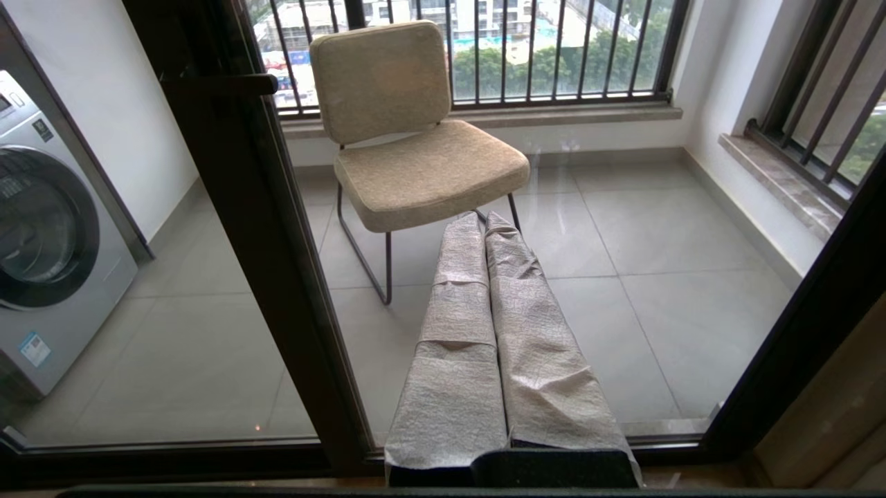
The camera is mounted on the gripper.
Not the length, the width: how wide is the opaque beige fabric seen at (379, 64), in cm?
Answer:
51.4 centimetres
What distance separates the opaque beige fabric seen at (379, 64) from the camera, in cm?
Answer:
167.1 centimetres
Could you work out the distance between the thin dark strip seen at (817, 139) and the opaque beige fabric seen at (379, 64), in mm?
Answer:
1628 millimetres
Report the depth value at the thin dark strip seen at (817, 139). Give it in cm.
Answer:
162.9 centimetres
